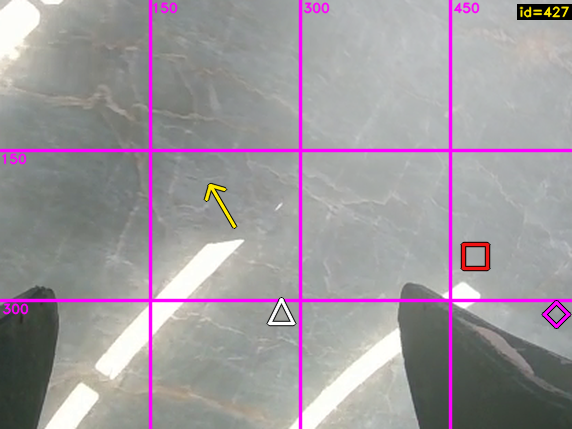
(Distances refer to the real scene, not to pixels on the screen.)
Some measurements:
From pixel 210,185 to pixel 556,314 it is sixteen centimetres.
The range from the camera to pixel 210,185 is twenty centimetres.
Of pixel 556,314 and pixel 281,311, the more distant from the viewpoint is pixel 556,314.
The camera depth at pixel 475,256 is twenty-three centimetres.
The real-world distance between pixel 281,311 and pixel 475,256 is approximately eight centimetres.
